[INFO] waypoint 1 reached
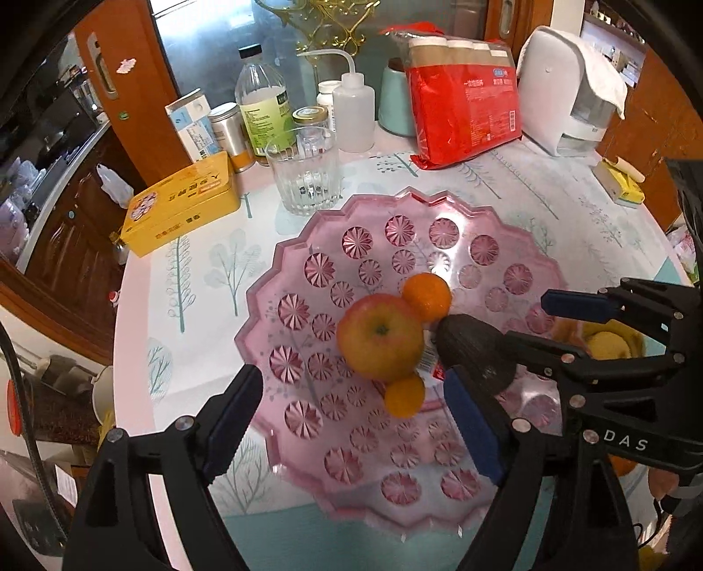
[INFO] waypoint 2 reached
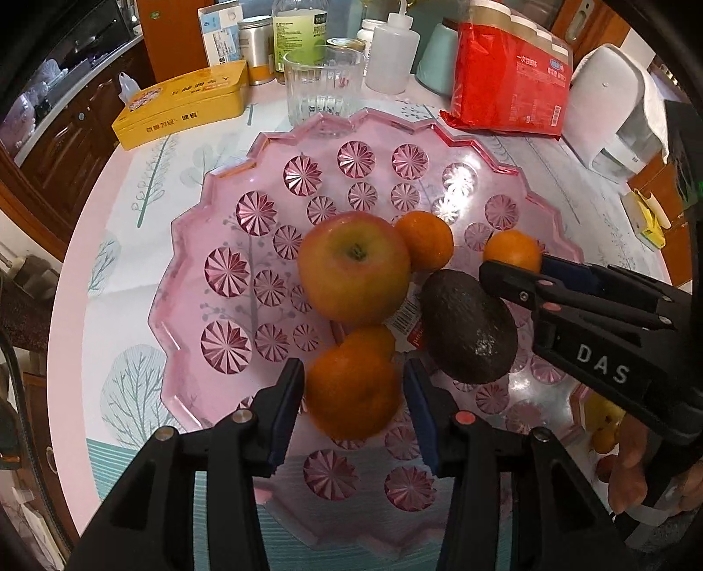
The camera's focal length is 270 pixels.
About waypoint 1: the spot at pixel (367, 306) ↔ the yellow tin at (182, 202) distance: 278 millimetres.
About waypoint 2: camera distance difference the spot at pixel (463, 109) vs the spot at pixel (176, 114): 40 millimetres.
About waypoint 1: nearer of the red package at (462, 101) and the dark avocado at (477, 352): The dark avocado.
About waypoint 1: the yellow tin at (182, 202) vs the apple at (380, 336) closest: The apple.
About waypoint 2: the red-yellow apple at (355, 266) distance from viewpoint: 134 millimetres.
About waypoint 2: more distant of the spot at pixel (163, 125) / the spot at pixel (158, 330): The spot at pixel (163, 125).
